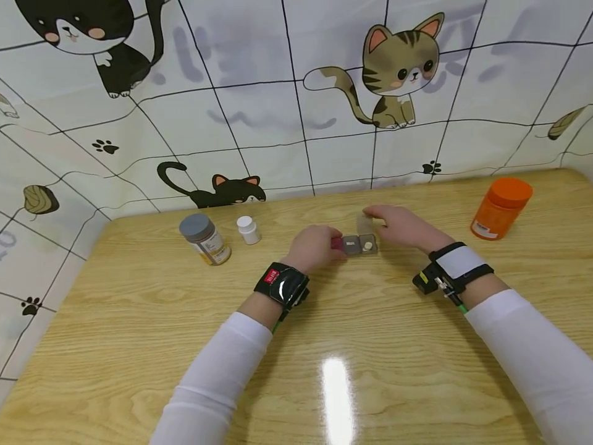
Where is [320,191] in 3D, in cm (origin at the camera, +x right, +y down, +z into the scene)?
(5.0, -7.2, 61.9)

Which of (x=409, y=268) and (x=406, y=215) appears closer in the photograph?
(x=406, y=215)

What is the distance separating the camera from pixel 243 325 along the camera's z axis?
1.157 ft

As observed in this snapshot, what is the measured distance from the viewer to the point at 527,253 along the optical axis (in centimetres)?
46.2

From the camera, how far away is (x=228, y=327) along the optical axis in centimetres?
35.1

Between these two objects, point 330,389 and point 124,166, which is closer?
point 330,389

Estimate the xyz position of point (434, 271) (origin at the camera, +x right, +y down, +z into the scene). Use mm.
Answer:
(180, 72, 382)

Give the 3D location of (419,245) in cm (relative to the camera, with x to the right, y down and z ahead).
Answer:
(16.2, 3.3, 38.4)

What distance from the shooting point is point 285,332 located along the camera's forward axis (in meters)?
0.438

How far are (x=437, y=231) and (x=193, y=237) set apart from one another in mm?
364

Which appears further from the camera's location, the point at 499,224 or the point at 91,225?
the point at 91,225

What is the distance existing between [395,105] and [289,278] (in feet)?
1.089

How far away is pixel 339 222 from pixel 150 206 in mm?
430

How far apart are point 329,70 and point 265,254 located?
35.0cm

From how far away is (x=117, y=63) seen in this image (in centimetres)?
35.6

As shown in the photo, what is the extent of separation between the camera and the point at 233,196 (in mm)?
627

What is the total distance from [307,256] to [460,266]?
0.192 metres

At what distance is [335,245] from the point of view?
506 mm

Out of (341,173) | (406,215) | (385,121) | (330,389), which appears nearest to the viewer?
(330,389)

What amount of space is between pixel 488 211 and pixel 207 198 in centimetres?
51.8

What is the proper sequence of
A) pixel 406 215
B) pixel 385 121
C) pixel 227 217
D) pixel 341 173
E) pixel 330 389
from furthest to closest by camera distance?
pixel 227 217
pixel 341 173
pixel 385 121
pixel 406 215
pixel 330 389

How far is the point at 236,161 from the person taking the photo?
1.790 feet

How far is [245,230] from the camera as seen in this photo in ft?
1.752
